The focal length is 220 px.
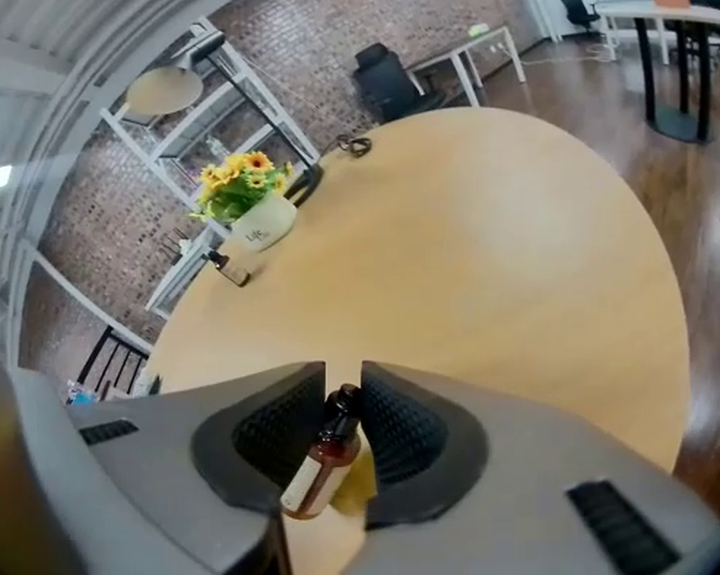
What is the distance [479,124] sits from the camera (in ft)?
0.804

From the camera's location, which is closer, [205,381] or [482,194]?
[482,194]

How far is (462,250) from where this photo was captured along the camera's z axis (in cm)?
16.3

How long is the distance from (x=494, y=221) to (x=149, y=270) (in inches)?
120.68

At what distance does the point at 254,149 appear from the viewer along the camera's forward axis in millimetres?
1753

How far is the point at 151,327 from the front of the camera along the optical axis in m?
2.270

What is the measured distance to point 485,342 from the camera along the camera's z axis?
0.393 feet

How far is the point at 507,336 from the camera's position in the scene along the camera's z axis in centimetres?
11.4

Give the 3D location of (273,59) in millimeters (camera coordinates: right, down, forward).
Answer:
(-807, -2143, 1321)

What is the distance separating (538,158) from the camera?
0.521ft

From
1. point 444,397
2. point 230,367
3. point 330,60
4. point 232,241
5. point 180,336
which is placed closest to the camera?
point 444,397

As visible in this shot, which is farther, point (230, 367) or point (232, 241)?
point (232, 241)

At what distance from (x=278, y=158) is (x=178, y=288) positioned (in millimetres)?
1546

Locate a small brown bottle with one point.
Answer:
[320, 456]

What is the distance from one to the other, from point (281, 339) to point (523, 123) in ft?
1.274

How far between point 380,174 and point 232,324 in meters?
0.332

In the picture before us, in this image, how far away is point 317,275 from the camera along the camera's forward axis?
25.7 centimetres

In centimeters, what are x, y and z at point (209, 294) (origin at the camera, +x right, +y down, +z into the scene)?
(-36.1, 2.6, 47.0)
